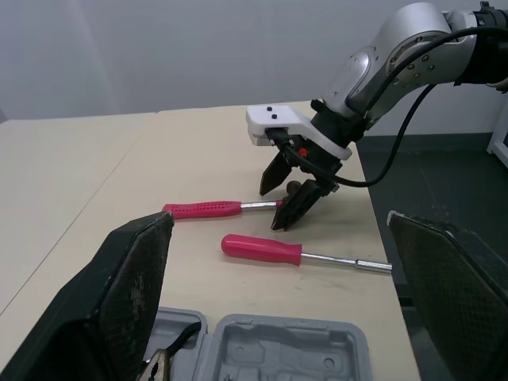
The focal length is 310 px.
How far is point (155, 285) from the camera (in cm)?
8.4
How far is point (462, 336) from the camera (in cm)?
6.8
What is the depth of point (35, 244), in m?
0.39
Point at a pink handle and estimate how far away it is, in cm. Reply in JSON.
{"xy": [240, 246], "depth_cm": 32.3}
